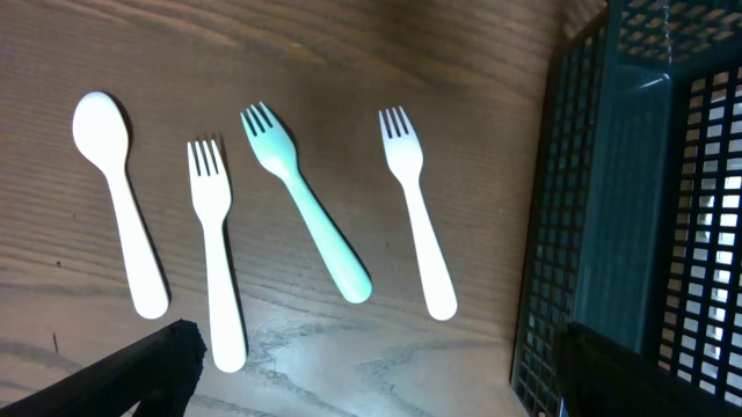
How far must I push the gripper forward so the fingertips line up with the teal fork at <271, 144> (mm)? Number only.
181
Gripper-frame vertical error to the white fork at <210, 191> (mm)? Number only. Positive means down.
32
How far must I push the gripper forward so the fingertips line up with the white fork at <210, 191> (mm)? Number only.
169
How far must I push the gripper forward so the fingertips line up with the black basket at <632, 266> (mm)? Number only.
170
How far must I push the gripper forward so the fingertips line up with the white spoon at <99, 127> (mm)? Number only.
181
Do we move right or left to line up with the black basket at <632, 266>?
right
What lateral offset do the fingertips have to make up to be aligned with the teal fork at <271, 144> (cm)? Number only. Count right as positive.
-7
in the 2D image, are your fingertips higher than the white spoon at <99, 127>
no
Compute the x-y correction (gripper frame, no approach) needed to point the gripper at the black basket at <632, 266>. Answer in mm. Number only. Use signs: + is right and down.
200, 95
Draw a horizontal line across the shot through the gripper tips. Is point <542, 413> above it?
no
